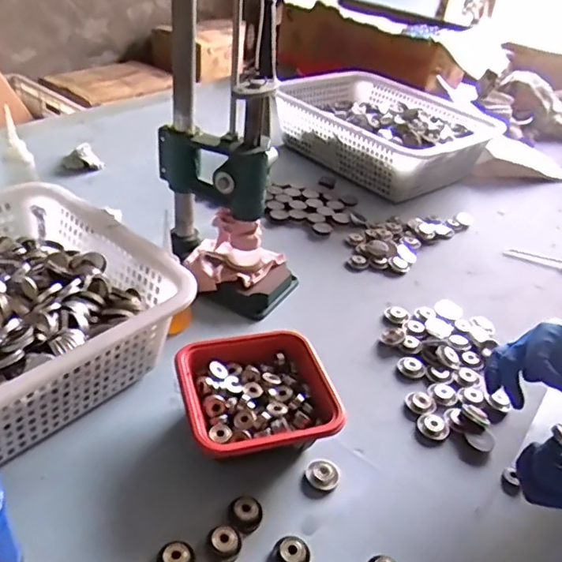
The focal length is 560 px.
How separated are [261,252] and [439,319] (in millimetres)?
271

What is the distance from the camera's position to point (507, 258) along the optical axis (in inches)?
37.24

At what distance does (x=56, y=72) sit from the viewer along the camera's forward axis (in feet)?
8.202

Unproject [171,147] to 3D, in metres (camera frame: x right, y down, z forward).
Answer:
(-0.146, -0.179, 0.744)

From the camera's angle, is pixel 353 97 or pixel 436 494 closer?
pixel 436 494

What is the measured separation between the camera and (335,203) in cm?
104.3

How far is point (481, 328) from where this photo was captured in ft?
2.551

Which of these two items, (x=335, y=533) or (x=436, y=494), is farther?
(x=436, y=494)

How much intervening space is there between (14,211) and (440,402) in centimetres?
59.3

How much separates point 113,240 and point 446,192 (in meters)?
0.700

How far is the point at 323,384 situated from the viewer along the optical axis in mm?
590

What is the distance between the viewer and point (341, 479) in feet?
1.844

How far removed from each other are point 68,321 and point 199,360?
0.142m

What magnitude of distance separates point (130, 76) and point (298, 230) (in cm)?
193.8

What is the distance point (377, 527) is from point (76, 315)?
36.3 centimetres

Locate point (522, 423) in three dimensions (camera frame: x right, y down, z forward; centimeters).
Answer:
(28.0, 16.5, 64.3)

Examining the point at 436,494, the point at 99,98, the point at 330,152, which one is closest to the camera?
the point at 436,494

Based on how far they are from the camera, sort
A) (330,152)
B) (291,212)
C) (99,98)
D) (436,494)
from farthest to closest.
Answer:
(99,98) > (330,152) > (291,212) > (436,494)

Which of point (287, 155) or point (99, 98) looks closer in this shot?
point (287, 155)

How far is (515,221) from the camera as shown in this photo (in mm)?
1111

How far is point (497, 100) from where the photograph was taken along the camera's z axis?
144.6 centimetres

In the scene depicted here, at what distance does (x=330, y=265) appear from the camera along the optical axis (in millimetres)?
906

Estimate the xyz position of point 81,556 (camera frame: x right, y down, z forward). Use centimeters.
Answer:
(-16.6, 23.0, 46.3)
